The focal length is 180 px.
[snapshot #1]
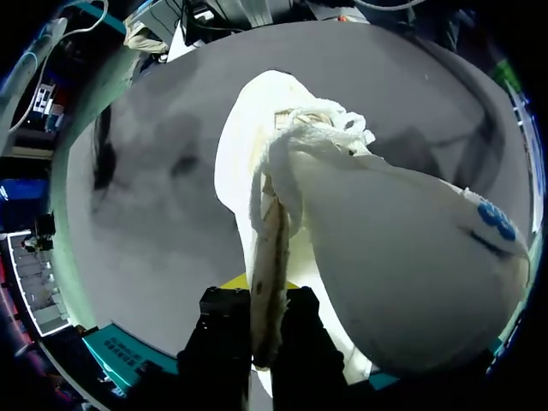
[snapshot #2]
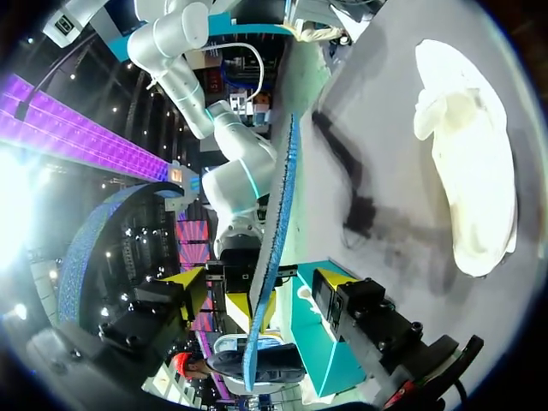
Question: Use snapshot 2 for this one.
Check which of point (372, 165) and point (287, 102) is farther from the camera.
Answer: Point (287, 102).

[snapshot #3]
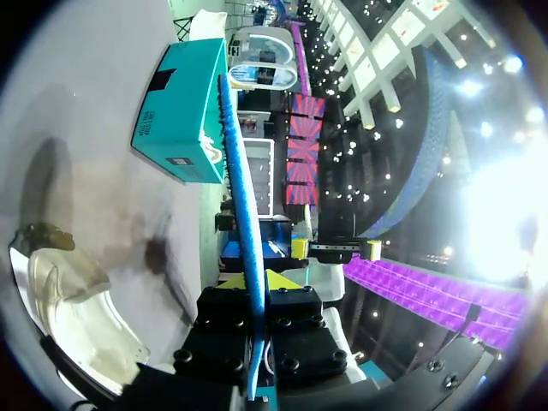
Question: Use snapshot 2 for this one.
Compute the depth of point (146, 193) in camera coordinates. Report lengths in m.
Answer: 4.463 m.

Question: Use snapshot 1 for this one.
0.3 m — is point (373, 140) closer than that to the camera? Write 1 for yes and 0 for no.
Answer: 1

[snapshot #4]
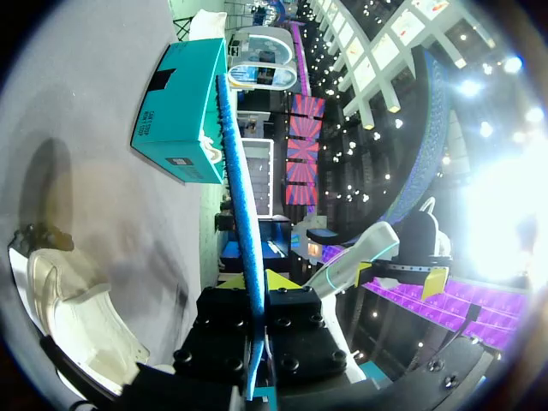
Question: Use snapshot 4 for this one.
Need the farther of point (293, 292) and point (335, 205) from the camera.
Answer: Point (335, 205).

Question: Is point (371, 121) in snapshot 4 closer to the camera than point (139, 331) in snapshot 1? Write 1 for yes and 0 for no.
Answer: 0

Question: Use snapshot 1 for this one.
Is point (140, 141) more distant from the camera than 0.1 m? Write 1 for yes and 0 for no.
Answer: 1

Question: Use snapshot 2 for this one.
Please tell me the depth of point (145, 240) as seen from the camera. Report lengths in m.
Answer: 4.833 m.

